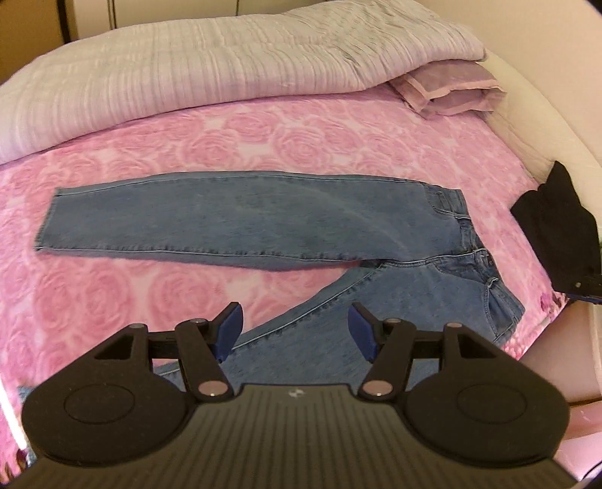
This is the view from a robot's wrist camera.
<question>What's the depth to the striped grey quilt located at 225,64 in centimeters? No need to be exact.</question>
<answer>The distance between the lens and the striped grey quilt located at 225,64 is 57 cm.</answer>
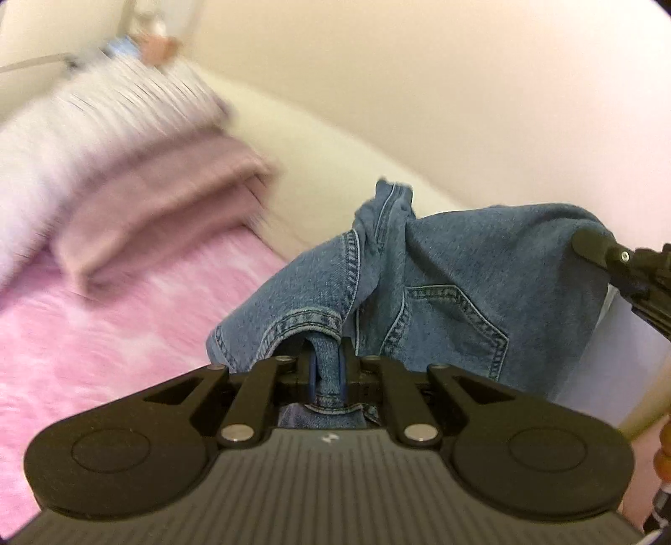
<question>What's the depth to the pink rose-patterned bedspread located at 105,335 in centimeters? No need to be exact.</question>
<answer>The distance between the lens and the pink rose-patterned bedspread located at 105,335 is 41 cm.</answer>
